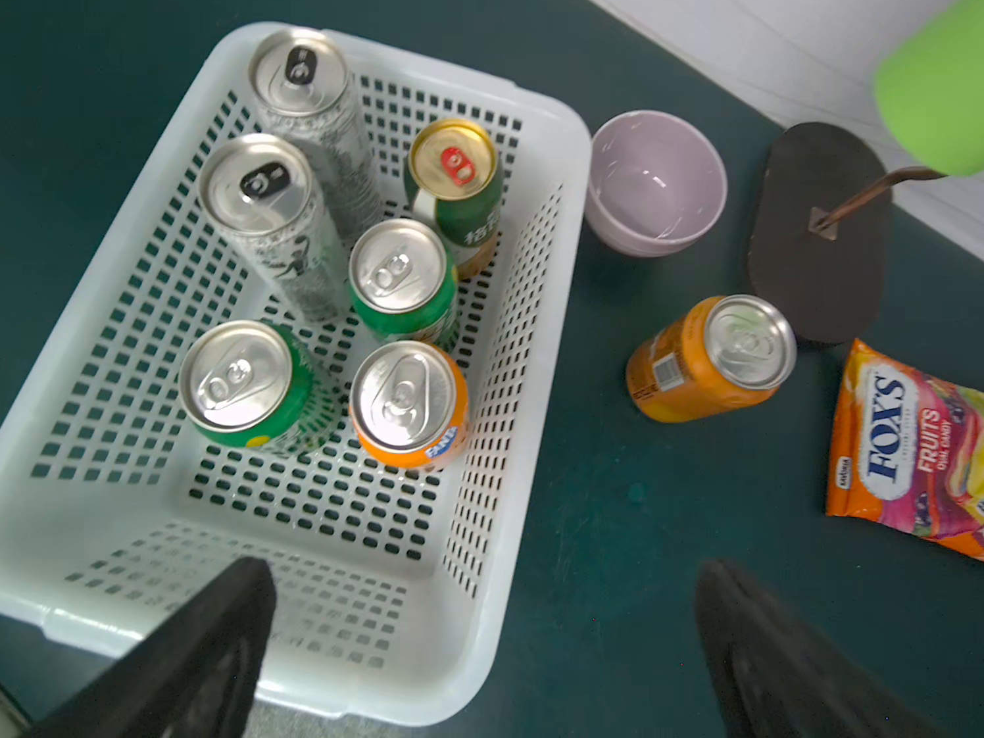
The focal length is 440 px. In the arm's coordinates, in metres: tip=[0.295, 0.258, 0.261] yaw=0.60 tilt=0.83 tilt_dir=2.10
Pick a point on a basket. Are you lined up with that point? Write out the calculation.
Basket: pixel (110, 509)
Spot straight below the gripper: (447, 540)
Gap right in the picture ≈ -0.211 m
Gap up in the picture ≈ 0.014 m
Picture right, in the arm's axes = (cos(yaw), sin(yaw)) = (cos(0.60), sin(0.60)) = (0.825, 0.565)
Picture up, in the arm's axes = (-sin(yaw), cos(yaw)) = (-0.565, 0.825)
Move = gap right × picture right + gap up × picture up = -0.211 × (0.825, 0.565) + 0.014 × (-0.565, 0.825) = (-0.182, -0.108) m
New position = tip + move = (0.295, 0.258) + (-0.182, -0.108) = (0.113, 0.150) m
Distance to move = √((-0.182)² + (-0.108)²) = 0.212 m
Lined up (within 0.02 m)? 0.212 ≥ 0.02, so no
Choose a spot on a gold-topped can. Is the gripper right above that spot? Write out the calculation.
Gold-topped can: pixel (452, 174)
Spot straight below the gripper: (447, 540)
Gap right in the picture ≈ -0.006 m
Gap up in the picture ≈ 0.200 m
Picture right, in the arm's axes = (cos(yaw), sin(yaw)) = (cos(0.60), sin(0.60)) = (0.825, 0.565)
Picture up, in the arm's axes = (-sin(yaw), cos(yaw)) = (-0.565, 0.825)
Move = gap right × picture right + gap up × picture up = -0.006 × (0.825, 0.565) + 0.200 × (-0.565, 0.825) = (-0.118, 0.162) m
New position = tip + move = (0.295, 0.258) + (-0.118, 0.162) = (0.177, 0.420) m
Distance to move = √((-0.118)² + 0.162²) = 0.200 m
Lined up (within 0.02 m)? 0.200 ≥ 0.02, so no
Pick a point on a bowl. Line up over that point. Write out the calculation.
Bowl: pixel (658, 172)
Spot straight below the gripper: (447, 540)
Gap right in the picture ≈ 0.180 m
Gap up in the picture ≈ 0.288 m
Picture right, in the arm's axes = (cos(yaw), sin(yaw)) = (cos(0.60), sin(0.60)) = (0.825, 0.565)
Picture up, in the arm's axes = (-sin(yaw), cos(yaw)) = (-0.565, 0.825)
Move = gap right × picture right + gap up × picture up = 0.180 × (0.825, 0.565) + 0.288 × (-0.565, 0.825) = (-0.014, 0.339) m
New position = tip + move = (0.295, 0.258) + (-0.014, 0.339) = (0.281, 0.597) m
Distance to move = √((-0.014)² + 0.339²) = 0.339 m
Already lined up (within 0.02 m)? 0.339 ≥ 0.02, so no
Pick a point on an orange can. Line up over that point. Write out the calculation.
Orange can: pixel (719, 361)
Spot straight below the gripper: (447, 540)
Gap right in the picture ≈ 0.157 m
Gap up in the picture ≈ 0.097 m
Picture right, in the arm's axes = (cos(yaw), sin(yaw)) = (cos(0.60), sin(0.60)) = (0.825, 0.565)
Picture up, in the arm's axes = (-sin(yaw), cos(yaw)) = (-0.565, 0.825)
Move = gap right × picture right + gap up × picture up = 0.157 × (0.825, 0.565) + 0.097 × (-0.565, 0.825) = (0.075, 0.169) m
New position = tip + move = (0.295, 0.258) + (0.075, 0.169) = (0.370, 0.427) m
Distance to move = √(0.075² + 0.169²) = 0.185 m
Already lined up (within 0.02 m)? 0.185 ≥ 0.02, so no
